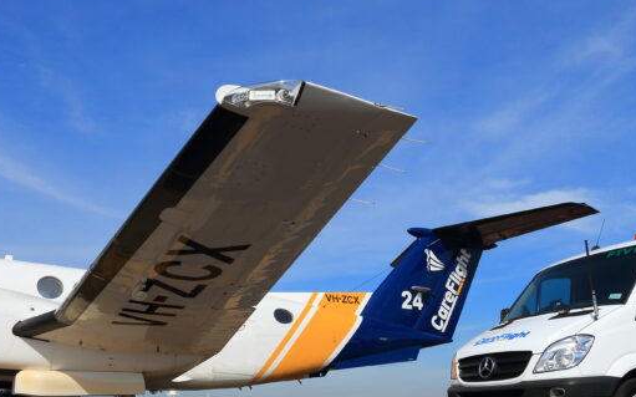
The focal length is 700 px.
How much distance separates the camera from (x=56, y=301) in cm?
1025

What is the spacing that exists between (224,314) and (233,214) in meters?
2.48

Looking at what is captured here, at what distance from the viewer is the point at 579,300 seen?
28.4 feet

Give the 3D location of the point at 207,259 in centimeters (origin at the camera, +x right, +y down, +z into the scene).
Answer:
(-130, 72, 812)

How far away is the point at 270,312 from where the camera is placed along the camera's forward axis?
12.5m

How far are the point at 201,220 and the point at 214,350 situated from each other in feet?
11.6

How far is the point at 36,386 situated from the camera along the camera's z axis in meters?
9.29

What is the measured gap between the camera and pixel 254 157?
21.2 ft

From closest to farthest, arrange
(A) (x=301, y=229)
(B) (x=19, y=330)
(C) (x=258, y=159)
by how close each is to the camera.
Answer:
(C) (x=258, y=159) < (A) (x=301, y=229) < (B) (x=19, y=330)

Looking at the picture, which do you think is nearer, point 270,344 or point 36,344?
point 36,344

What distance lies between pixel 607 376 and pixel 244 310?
4558 millimetres

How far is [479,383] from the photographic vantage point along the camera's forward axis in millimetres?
8212

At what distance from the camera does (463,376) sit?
855 cm

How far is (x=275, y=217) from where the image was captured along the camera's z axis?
750 cm

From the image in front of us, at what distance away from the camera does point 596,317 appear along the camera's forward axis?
7820 mm

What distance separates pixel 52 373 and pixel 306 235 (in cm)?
441

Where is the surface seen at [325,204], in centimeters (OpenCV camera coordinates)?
(7, 7, 728)

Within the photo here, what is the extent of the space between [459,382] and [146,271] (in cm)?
408

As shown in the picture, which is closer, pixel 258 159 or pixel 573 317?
pixel 258 159

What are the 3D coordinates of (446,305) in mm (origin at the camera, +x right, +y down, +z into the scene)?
(2500, 2108, 13617)

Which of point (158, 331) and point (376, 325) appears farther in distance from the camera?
point (376, 325)

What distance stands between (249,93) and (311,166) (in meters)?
1.20

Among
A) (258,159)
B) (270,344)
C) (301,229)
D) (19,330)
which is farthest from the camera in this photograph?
(270,344)
